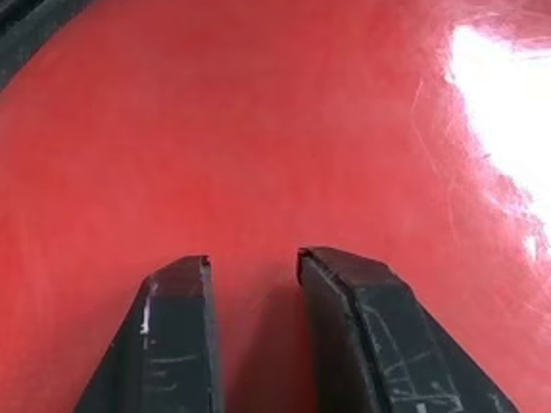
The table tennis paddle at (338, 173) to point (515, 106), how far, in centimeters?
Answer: 3.7 centimeters.
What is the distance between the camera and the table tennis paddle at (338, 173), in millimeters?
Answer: 122 millimeters.
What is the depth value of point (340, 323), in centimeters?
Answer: 8.2 centimeters.
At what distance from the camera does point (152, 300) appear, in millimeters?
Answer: 82 millimeters.
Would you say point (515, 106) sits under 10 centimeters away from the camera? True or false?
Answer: False.
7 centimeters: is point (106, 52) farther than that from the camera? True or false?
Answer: True.
